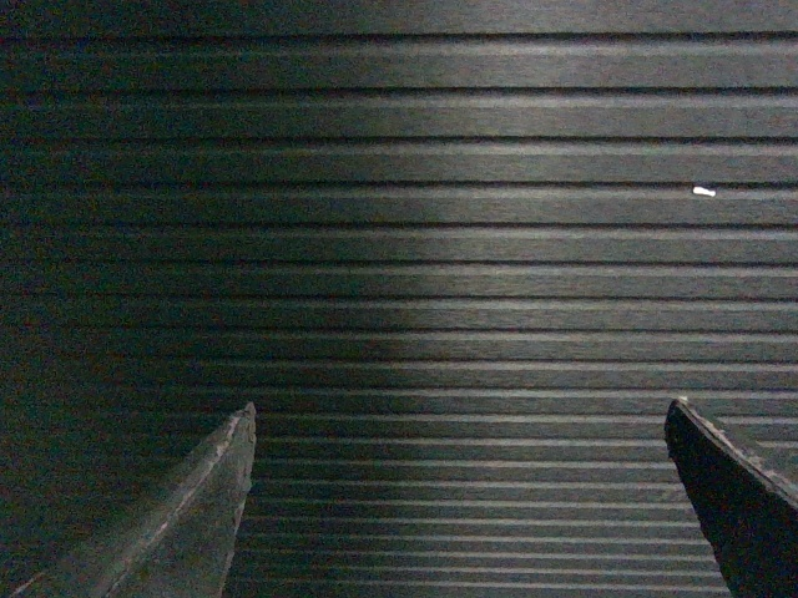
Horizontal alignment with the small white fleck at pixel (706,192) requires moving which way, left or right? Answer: right
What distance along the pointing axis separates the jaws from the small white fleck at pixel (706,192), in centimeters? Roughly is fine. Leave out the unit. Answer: 19
